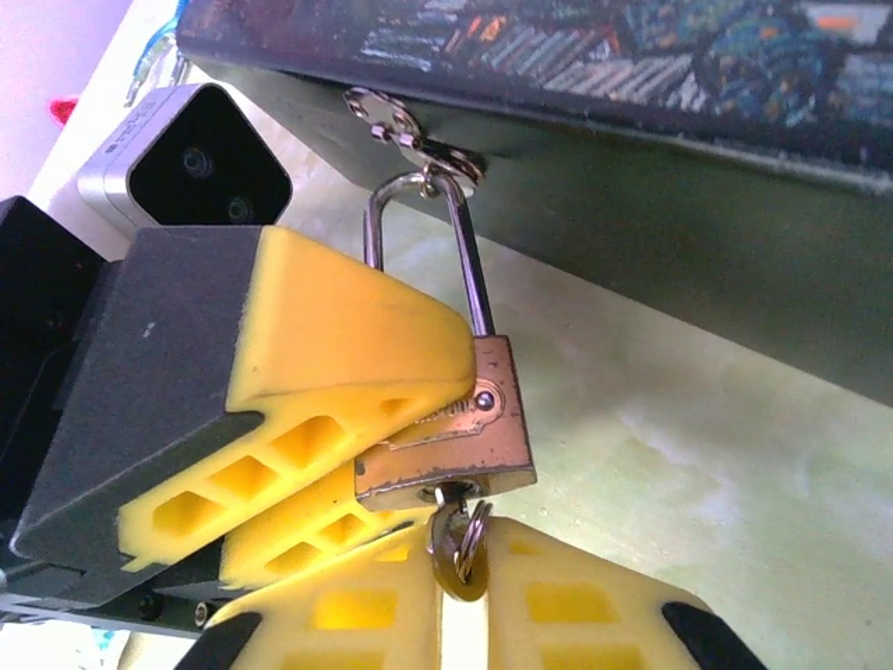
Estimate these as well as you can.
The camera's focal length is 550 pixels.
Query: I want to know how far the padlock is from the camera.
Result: 3.4 inches
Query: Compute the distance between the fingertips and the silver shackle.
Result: 3.1 inches
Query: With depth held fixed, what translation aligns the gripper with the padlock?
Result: right by 0.0 inches; up by 0.8 inches
